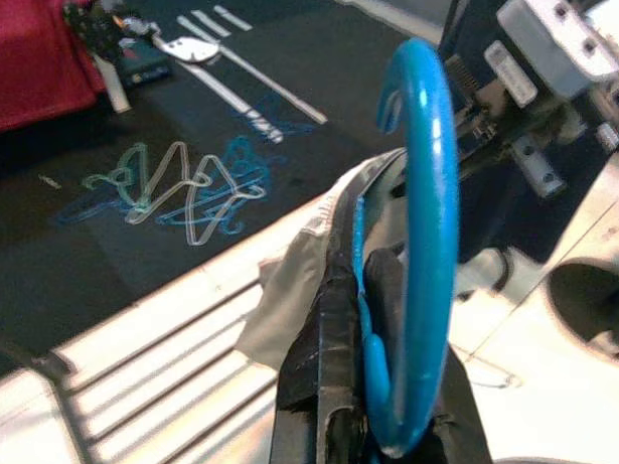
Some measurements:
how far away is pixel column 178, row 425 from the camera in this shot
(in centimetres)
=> 84.2 cm
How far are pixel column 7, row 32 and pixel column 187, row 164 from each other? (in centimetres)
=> 54.0 cm
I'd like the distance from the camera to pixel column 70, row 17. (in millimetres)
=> 1032 mm
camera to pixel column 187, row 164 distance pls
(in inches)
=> 51.8 in
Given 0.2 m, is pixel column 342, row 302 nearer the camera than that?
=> yes
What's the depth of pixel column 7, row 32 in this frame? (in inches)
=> 40.8 in
